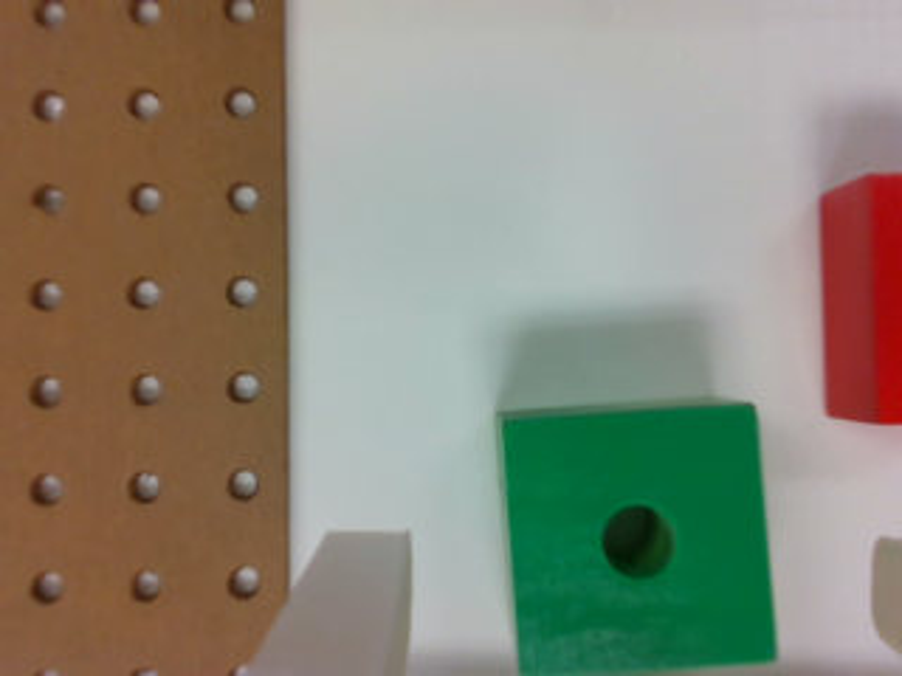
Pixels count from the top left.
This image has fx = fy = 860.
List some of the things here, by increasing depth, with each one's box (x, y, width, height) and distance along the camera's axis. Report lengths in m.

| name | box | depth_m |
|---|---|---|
| red block | [820, 175, 82, 250] | 0.211 |
| green block with hole | [499, 400, 276, 276] | 0.223 |

